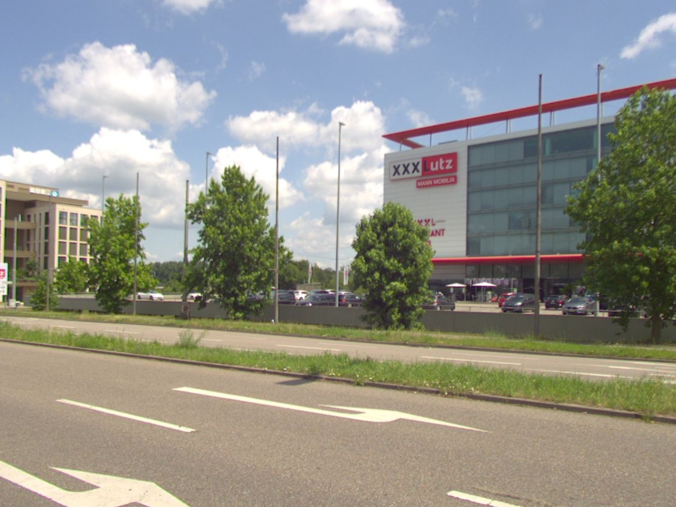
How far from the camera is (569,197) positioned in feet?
80.6

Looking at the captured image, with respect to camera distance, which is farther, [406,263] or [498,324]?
[498,324]

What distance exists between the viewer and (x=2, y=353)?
1453cm

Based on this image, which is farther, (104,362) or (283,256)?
(283,256)

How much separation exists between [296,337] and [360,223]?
25.5 ft

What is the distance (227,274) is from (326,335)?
1716 cm

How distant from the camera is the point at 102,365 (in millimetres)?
11869

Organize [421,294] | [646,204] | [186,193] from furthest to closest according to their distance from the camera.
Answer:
[186,193], [421,294], [646,204]

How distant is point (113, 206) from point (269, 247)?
18.7 meters

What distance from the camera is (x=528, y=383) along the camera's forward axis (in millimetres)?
8154

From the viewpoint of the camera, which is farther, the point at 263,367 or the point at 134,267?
the point at 134,267

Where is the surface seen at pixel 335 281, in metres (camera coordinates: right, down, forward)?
(-0.26, 1.94, 42.25)

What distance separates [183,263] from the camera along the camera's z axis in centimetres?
4211

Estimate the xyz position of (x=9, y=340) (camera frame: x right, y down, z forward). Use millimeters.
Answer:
(-9896, 2549, 17454)

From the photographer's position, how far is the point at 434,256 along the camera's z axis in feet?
107

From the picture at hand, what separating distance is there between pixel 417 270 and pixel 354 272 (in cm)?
444

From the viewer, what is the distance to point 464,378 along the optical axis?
860 centimetres

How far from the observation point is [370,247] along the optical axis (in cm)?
3162

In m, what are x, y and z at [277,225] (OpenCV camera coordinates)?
(-4.25, -1.90, 41.11)

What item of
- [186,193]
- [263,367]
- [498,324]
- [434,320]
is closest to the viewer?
[263,367]

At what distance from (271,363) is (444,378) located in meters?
3.39

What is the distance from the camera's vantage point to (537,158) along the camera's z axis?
2677 centimetres

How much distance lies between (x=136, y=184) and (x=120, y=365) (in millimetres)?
38563
